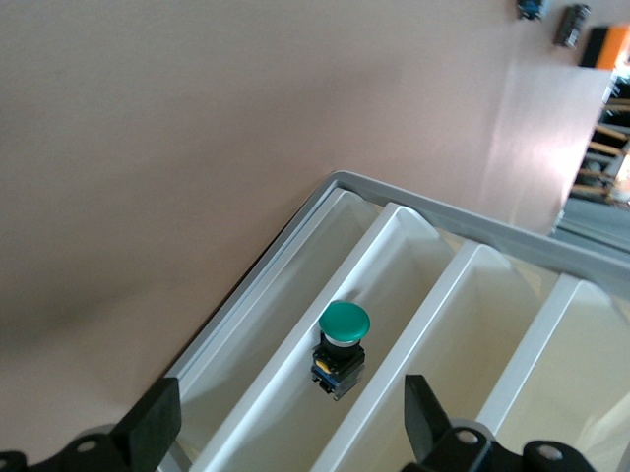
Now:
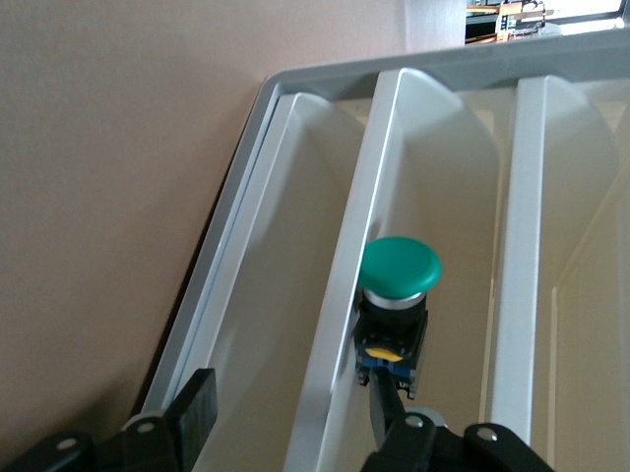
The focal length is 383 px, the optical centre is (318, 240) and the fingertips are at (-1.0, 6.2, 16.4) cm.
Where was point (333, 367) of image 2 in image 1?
[286, 356]
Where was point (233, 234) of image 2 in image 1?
[275, 263]
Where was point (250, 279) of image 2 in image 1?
[275, 292]
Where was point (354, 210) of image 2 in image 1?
[336, 279]
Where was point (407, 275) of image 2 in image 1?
[343, 328]
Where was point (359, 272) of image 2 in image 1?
[321, 315]
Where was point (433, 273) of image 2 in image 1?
[360, 333]
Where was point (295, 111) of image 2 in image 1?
[341, 200]
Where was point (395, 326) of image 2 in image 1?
[334, 354]
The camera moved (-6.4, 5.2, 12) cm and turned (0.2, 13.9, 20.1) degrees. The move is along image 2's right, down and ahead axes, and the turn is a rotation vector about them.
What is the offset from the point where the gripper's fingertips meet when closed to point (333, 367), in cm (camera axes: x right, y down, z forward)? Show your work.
Match in image 1: (286, 356)
Lens distortion: small
Corrected for the turn = (286, 356) rotated by (-0.2, -13.9, -20.1) degrees = (235, 382)
Disparity in x = 235 − 333 = -98 px
Pixels from centre = 235 − 318 = -83 px
Depth = (focal length × move right − pixels from centre × move ahead) ÷ disparity = (383 × (-6.4) − (-83) × 12) ÷ (-98) = (-2451.2 − (-996)) ÷ (-98) = -1455.2 ÷ (-98) = 14.8 cm
Right of the camera = (x − centre x) × depth ÷ focal length = (333 − 318) × 14.8 ÷ 383 = 0.6 cm
Down from the camera = (y − centre y) × depth ÷ focal length = (367 − 240) × 14.8 ÷ 383 = 4.9 cm
Offset = (right, down, depth) − fingertips = (0.6, 4.9, 14.8) − (-1.0, 6.2, 16.4) = (1.6, -1.3, -1.6) cm
Between the fingers? maybe
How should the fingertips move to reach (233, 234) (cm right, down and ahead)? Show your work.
Match in image 1: (275, 263)
Lens distortion: small
Corrected for the turn = (275, 263) rotated by (-0.2, -13.9, -20.1) degrees = (190, 297)
Disparity in y = 297 − 234 = 63 px
Pixels from centre = 297 − 240 = 57 px
Depth = (focal length × move down − pixels from centre × move ahead) ÷ disparity = (383 × 5.2 − 57 × 12) ÷ 63 = (1991.6 − 684) ÷ 63 = 1307.6 ÷ 63 = 20.8 cm
Right of the camera = (x − centre x) × depth ÷ focal length = (233 − 318) × 20.8 ÷ 383 = -4.6 cm
Down from the camera = (y − centre y) × depth ÷ focal length = (234 − 240) × 20.8 ÷ 383 = -0.3 cm
Offset = (right, down, depth) − fingertips = (-4.6, -0.3, 20.8) − (-1.0, 6.2, 16.4) = (-3.6, -6.5, 4.4) cm
Between the fingers? no
